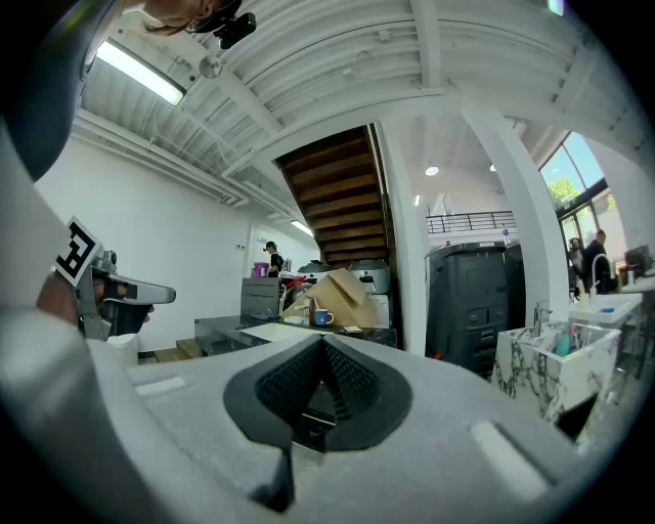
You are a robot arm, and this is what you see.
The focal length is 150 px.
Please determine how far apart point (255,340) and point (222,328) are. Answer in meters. ~0.25 meters
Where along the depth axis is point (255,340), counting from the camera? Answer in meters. ~0.55 meters
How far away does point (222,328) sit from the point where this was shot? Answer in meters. ~0.65 meters
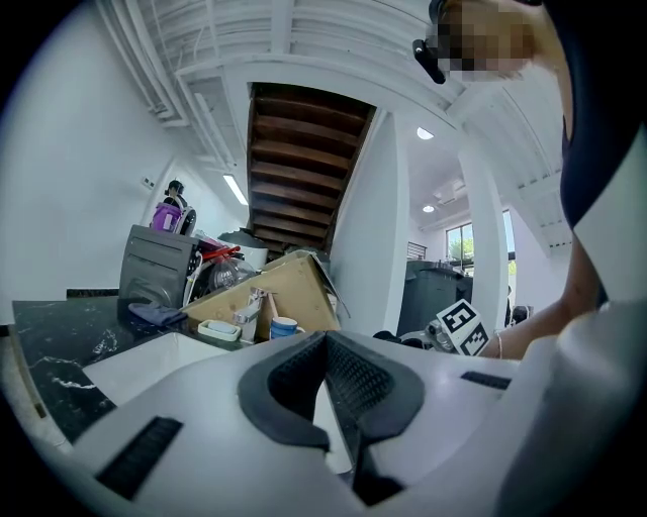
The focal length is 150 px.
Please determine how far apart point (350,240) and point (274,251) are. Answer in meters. ~1.47 meters
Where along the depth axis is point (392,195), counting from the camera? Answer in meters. ~0.93 meters
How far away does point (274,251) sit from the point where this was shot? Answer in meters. ~2.59 meters
